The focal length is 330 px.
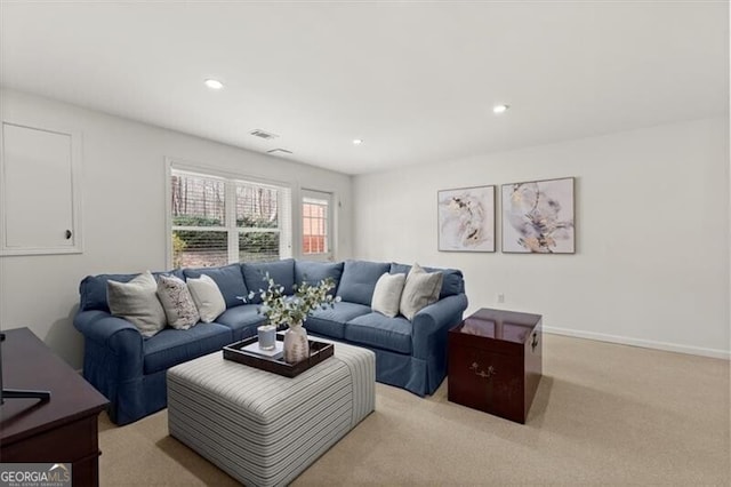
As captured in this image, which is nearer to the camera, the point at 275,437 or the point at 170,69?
the point at 275,437

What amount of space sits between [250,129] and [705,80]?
3.86 meters

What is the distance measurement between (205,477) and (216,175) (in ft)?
10.3

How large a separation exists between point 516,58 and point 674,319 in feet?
10.6

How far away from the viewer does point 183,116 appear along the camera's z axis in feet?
10.1

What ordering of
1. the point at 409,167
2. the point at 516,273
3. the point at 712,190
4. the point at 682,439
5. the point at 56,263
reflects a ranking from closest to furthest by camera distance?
the point at 682,439 → the point at 56,263 → the point at 712,190 → the point at 516,273 → the point at 409,167

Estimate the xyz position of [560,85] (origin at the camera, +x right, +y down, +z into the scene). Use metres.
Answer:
(1.47, -1.20, 2.52)

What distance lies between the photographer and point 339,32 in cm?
187

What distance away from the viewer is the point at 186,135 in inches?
143

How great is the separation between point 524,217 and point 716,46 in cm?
235

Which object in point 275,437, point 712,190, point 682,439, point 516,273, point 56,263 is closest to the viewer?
point 275,437

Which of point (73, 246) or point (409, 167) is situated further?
point (409, 167)

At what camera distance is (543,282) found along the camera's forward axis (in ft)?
13.6

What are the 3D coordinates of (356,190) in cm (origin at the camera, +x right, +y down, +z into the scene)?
(-15, -95, 595)

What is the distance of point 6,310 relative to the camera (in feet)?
8.16

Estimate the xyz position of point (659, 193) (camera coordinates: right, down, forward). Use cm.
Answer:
(306, -52, 346)

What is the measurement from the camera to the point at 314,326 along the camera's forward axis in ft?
10.4

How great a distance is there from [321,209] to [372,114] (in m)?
2.64

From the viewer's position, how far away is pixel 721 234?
3.22m

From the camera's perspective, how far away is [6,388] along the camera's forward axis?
42.3 inches

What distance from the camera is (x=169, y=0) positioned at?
1.62 m

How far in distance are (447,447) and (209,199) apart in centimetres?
353

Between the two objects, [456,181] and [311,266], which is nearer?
[311,266]
